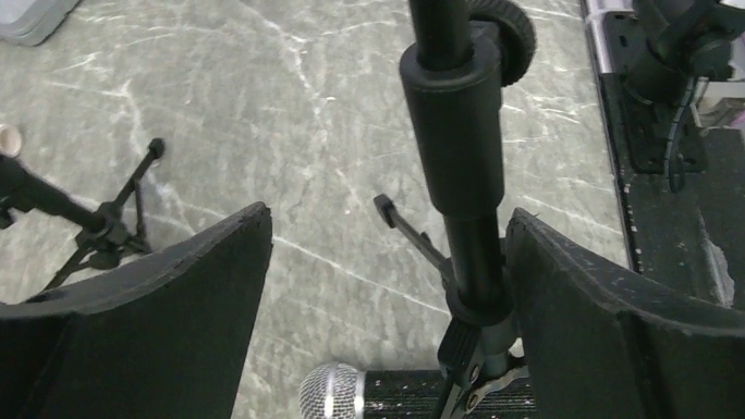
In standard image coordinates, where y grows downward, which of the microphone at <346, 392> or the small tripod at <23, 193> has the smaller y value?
the small tripod
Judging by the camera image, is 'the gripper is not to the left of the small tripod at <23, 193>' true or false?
true
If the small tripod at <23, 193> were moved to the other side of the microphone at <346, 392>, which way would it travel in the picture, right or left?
right
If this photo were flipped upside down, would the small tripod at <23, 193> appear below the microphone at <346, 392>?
yes
